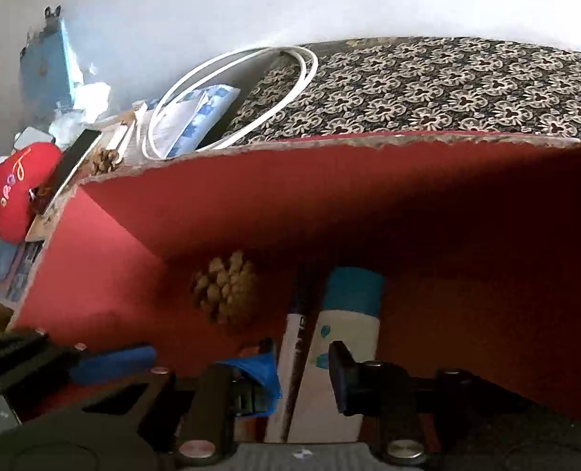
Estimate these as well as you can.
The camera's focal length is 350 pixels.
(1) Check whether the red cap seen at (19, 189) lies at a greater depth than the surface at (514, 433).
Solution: yes
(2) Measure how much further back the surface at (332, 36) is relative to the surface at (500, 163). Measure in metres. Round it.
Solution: My estimate is 0.32 metres.
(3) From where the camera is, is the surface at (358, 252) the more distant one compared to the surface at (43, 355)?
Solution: yes
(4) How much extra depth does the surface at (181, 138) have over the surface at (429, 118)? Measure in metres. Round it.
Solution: Roughly 0.13 metres.
